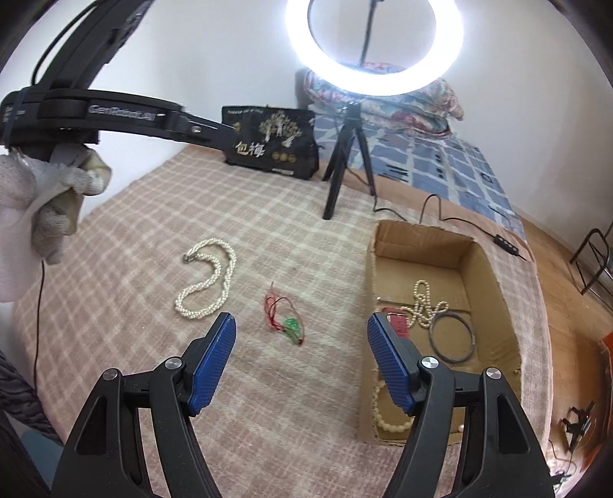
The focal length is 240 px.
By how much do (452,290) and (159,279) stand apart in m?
0.404

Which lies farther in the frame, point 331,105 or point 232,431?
point 331,105

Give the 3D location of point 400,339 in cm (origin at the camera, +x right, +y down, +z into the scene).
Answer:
(4.1, 3.5, 8.7)

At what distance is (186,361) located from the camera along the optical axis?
74 millimetres

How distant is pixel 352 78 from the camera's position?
0.886 feet

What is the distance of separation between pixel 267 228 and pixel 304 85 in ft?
3.026

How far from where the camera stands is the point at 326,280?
0.963ft

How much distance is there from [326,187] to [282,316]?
0.970 ft

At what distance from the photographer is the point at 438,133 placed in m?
0.815

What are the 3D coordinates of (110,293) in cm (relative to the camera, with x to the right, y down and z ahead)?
(-27.5, 5.7, 25.5)

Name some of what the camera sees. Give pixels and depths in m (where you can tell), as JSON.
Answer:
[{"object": "dark ring", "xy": [452, 337]}, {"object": "green pendant", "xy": [292, 325], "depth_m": 0.248}, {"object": "cardboard box", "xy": [494, 284], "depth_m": 0.220}, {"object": "pearl string", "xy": [425, 303]}, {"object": "cream bead bracelet", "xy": [387, 418]}]

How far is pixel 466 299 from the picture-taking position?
0.266 m

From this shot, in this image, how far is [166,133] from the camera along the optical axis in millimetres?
94

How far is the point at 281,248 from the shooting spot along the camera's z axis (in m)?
0.329

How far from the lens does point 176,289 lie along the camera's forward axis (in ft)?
0.892

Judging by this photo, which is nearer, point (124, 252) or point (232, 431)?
point (232, 431)

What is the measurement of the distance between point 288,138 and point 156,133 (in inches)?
15.16

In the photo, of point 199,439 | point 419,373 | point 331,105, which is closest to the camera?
point 419,373
